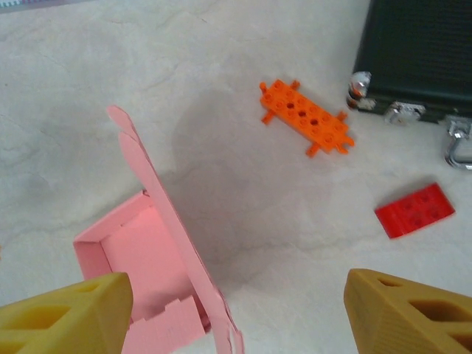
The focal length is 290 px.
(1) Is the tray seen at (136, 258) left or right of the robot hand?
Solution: Left
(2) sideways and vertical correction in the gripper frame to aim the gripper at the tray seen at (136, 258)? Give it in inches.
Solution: Left: 4.7 inches, then down: 6.7 inches
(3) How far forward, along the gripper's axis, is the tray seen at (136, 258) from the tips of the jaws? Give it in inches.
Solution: Approx. 8.0 inches
